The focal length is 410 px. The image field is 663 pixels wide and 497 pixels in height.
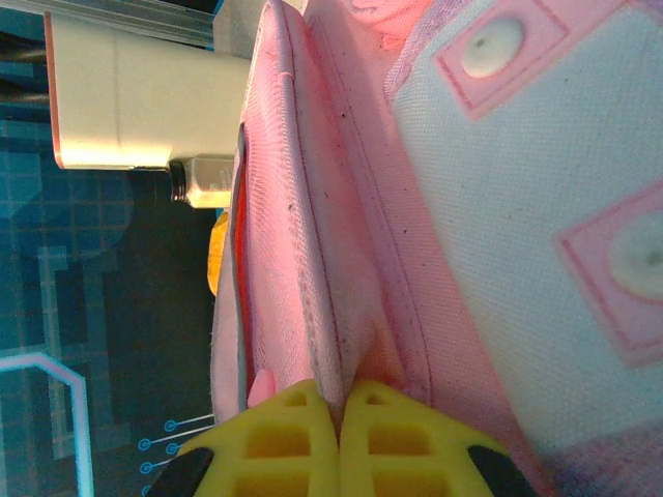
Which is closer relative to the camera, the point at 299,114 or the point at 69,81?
the point at 299,114

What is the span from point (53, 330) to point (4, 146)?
259 millimetres

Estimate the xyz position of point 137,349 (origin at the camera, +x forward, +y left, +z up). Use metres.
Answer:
(0.620, 0.301, -0.149)

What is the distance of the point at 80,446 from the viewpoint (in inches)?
22.80

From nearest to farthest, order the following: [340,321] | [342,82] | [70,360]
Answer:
[340,321]
[342,82]
[70,360]

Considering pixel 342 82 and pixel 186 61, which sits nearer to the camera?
pixel 342 82

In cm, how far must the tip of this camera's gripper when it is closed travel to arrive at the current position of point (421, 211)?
5.2

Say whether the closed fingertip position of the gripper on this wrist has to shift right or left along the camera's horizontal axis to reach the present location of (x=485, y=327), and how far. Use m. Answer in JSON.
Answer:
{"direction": "right", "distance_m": 0.032}

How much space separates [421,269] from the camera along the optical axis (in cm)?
10.4

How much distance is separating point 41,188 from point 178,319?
0.268 metres

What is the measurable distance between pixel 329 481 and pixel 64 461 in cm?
69.1

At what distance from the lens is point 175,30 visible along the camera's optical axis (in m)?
0.637

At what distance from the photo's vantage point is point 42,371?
559 millimetres

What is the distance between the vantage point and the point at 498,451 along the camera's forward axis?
0.061m

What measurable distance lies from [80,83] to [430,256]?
39.0 centimetres

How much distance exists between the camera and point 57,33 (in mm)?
347

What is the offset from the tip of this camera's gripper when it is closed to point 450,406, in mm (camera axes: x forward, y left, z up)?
(3, -26, -2)

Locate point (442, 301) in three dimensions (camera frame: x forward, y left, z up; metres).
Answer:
(0.100, -0.027, -0.012)

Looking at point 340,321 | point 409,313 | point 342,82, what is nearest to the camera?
point 340,321

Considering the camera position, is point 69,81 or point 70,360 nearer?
point 69,81

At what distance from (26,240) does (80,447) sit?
0.305 metres

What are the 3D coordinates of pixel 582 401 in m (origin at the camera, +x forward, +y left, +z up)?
(0.076, -0.047, -0.028)

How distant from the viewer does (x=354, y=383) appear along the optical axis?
0.088m

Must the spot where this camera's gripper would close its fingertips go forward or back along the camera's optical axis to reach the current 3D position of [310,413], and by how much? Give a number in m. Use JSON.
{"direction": "back", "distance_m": 0.019}

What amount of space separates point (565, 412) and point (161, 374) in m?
0.662

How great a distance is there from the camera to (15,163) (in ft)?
1.791

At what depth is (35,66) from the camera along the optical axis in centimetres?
38.8
